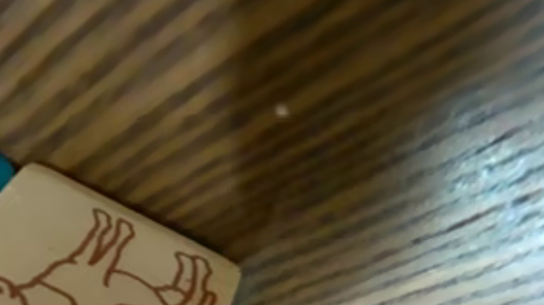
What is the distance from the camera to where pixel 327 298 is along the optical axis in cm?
8.3

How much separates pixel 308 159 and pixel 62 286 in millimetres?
32

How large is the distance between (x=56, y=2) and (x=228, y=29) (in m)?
0.02

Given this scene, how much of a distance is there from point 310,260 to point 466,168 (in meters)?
0.02

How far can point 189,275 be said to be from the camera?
0.248 ft

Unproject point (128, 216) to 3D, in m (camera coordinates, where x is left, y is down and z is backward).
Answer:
(0.018, 0.008, -0.078)

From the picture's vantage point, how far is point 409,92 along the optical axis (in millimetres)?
65

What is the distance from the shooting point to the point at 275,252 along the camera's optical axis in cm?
8.0

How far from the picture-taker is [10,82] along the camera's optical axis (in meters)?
0.07

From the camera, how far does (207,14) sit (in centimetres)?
6.4

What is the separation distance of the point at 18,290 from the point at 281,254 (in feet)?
0.11

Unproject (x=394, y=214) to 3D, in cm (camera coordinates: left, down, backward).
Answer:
(-1.4, 0.7, -7.4)

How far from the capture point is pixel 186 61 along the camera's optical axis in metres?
0.07

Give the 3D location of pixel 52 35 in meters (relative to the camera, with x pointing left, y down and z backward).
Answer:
(0.024, -0.013, -0.068)

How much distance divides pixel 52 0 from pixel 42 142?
19 millimetres

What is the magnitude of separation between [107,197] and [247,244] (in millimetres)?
19

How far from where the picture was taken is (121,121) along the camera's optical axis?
0.07 metres

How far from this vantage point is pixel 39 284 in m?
0.07
